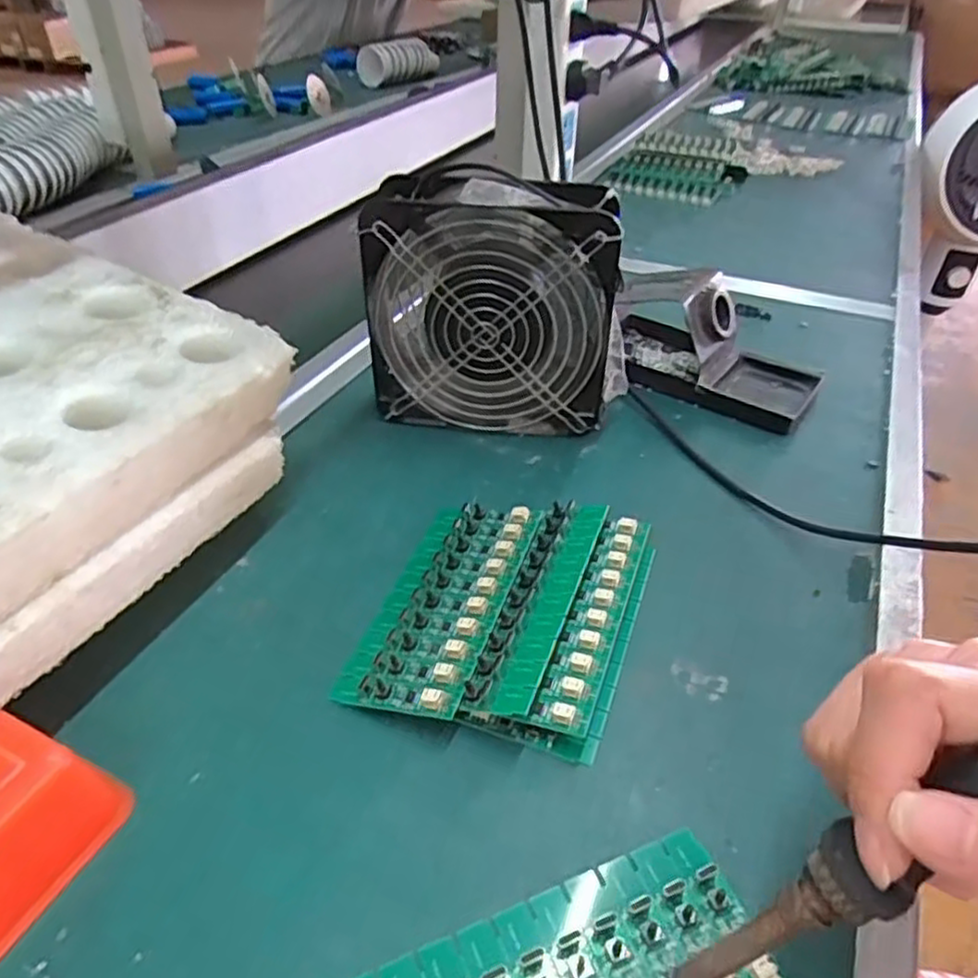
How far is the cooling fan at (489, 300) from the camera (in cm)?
46.0
